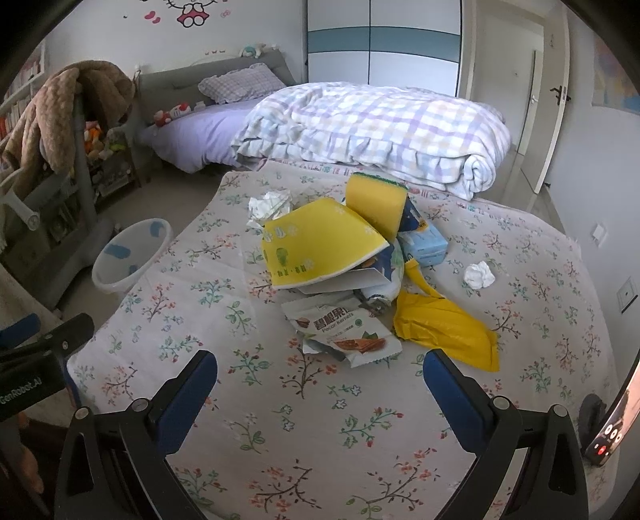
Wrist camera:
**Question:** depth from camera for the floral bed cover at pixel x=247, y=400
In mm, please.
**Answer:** The camera is 191 mm from the floral bed cover at pixel x=247, y=400.

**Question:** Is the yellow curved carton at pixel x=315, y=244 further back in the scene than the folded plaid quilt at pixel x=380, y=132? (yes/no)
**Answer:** No.

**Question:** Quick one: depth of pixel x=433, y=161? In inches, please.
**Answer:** Maybe 14.8 in.

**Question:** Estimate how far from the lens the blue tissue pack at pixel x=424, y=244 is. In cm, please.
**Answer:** Looks like 27.9 cm.

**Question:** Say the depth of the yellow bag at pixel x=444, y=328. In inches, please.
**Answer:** Roughly 8.6 in from the viewpoint.

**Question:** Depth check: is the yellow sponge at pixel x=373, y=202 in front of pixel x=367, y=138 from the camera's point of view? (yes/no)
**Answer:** Yes.

